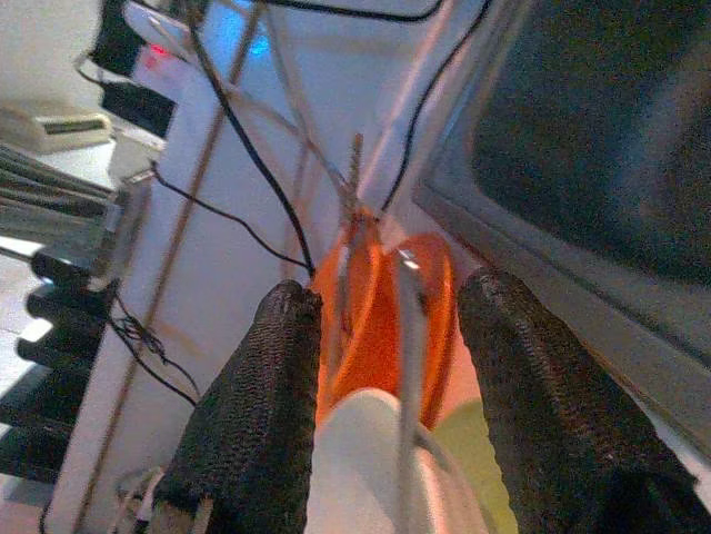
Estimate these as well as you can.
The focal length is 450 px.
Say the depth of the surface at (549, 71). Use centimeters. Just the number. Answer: 36.5
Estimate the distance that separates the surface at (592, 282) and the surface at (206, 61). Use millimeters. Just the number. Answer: 361
